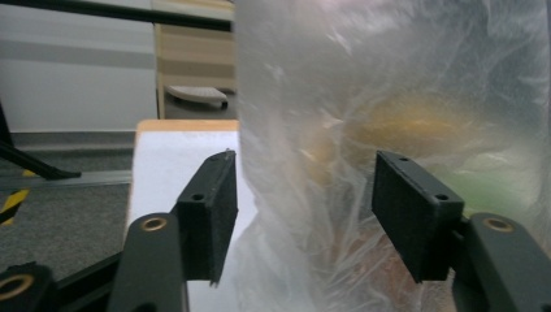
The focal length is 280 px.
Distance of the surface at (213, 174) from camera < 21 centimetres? Yep.
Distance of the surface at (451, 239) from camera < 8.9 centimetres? Yep.
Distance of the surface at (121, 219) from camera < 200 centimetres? Yep.
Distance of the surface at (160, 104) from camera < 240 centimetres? Yep.
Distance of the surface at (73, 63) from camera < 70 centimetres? Nope.
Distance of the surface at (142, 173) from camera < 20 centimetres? Nope.
